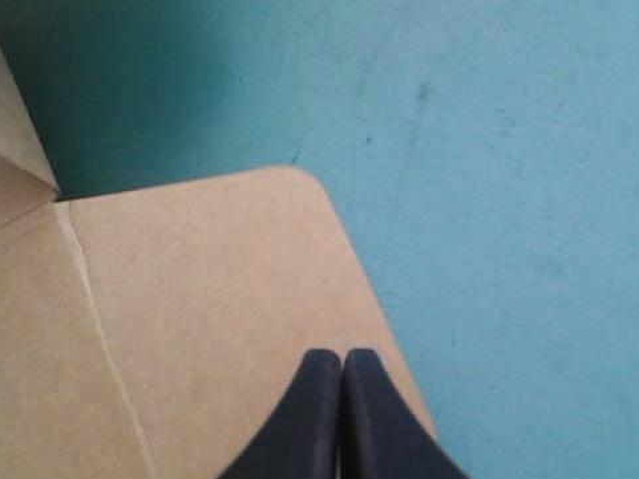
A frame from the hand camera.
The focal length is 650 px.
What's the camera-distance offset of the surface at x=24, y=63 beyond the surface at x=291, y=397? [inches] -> 9.3
